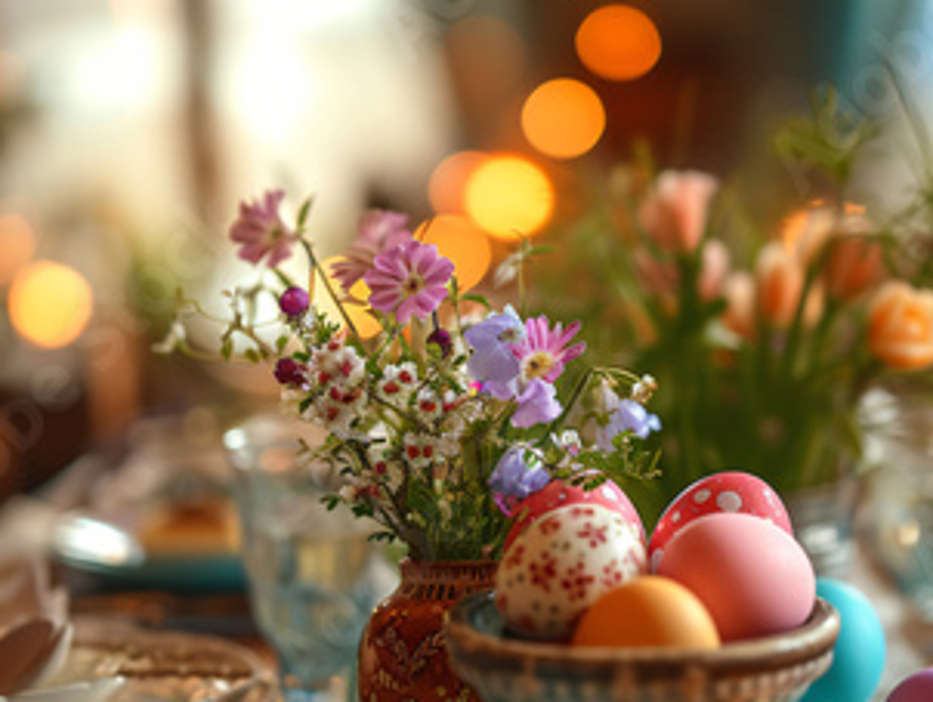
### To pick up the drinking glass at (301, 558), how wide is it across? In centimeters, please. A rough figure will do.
~6cm.

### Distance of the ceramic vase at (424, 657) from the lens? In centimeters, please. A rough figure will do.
~71cm.

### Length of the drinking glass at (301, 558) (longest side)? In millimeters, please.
~125mm.

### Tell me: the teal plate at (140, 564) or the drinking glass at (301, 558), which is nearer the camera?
The drinking glass.

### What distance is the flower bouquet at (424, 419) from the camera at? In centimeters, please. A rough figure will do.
~69cm.

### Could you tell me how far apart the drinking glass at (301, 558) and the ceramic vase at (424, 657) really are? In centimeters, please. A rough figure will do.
~21cm.

